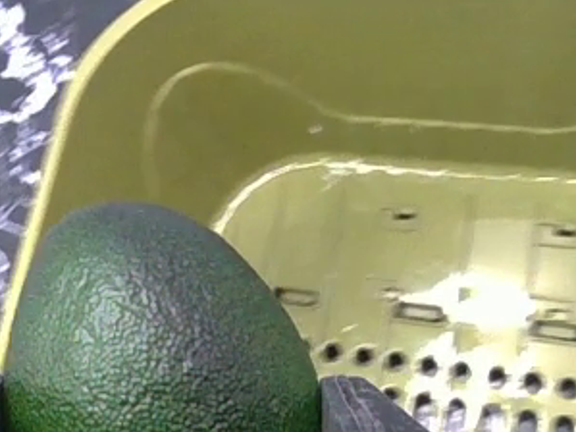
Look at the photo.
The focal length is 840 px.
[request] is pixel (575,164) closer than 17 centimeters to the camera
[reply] No
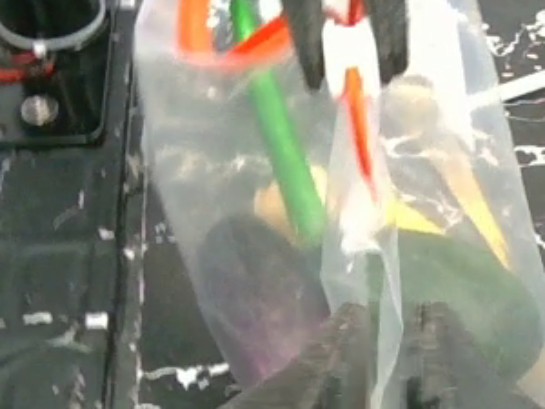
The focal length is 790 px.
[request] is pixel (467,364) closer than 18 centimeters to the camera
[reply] Yes
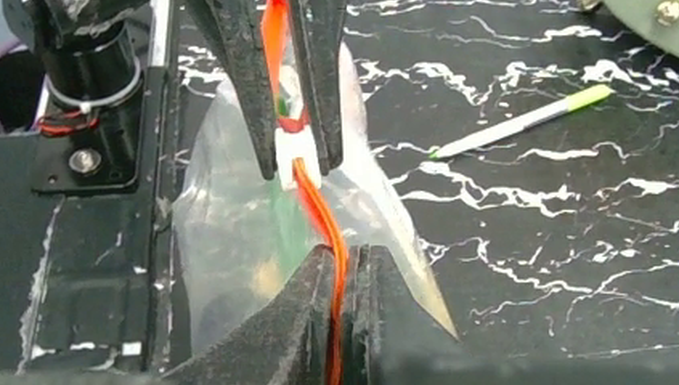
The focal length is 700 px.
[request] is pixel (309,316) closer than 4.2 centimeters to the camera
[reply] No
